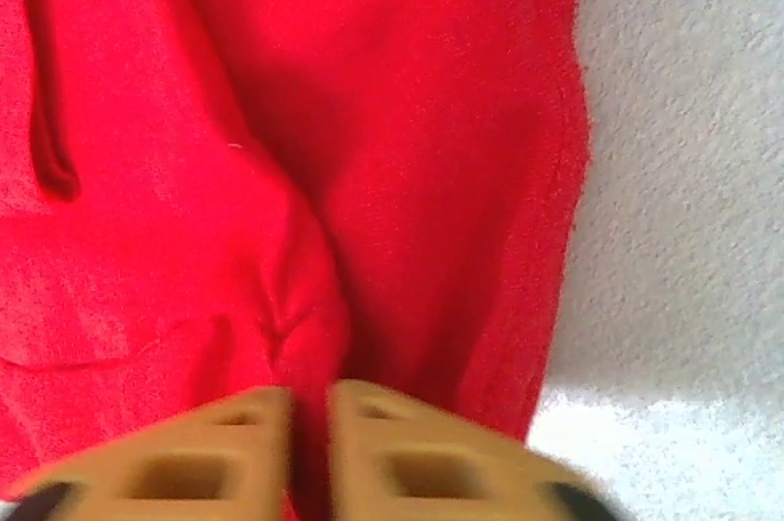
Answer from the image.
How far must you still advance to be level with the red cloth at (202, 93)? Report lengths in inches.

1.2 in

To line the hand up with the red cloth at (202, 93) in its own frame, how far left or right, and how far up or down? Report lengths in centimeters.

left 1.8 cm, up 3.9 cm

